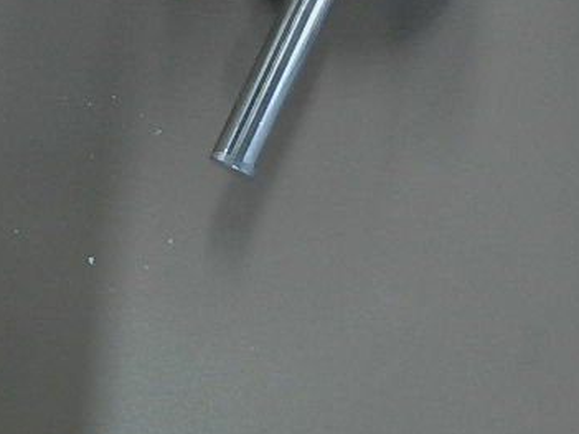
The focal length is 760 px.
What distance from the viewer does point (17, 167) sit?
0.334m

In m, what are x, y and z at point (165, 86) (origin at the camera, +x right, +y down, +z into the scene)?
(-0.056, -0.059, 0.338)

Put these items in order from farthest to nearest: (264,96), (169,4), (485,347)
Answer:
(485,347) > (169,4) > (264,96)

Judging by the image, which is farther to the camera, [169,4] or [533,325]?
[533,325]

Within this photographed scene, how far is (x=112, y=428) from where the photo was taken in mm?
346

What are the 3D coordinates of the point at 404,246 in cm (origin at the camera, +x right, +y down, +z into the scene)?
(5.1, 1.3, 35.3)

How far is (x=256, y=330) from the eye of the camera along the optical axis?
34.9 centimetres

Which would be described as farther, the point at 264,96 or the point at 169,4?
the point at 169,4

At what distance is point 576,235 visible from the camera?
36.0 centimetres

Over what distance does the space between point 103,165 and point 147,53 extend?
5.5 centimetres

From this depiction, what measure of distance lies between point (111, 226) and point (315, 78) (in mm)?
114

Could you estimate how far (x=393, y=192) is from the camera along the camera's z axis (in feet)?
1.151

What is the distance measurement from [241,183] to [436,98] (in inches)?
3.75

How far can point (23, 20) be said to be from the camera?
330mm

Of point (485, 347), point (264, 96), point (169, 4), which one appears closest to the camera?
point (264, 96)

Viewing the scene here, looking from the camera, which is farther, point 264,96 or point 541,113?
point 541,113

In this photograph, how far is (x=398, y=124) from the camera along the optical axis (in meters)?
0.349

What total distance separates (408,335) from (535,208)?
0.081 metres

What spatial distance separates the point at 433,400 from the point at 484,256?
0.069 metres

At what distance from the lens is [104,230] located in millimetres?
340

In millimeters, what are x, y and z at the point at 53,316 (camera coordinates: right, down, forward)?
(-107, 45, 340)

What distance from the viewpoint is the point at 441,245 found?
13.96 inches

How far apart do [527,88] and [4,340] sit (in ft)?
0.860
